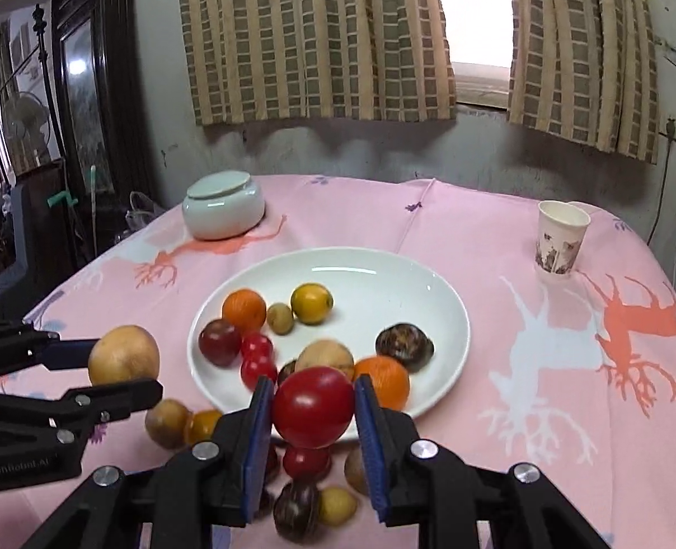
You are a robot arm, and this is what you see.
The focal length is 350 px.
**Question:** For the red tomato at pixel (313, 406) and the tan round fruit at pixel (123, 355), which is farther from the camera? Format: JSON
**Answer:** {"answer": "tan round fruit"}

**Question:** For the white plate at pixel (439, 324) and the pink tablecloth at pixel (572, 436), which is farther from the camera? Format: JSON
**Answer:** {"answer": "white plate"}

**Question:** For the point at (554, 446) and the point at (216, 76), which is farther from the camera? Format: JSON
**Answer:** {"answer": "point at (216, 76)"}

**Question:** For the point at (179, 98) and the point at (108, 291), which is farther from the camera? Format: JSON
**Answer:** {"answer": "point at (179, 98)"}

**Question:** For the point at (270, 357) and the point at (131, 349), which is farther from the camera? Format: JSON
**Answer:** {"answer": "point at (270, 357)"}

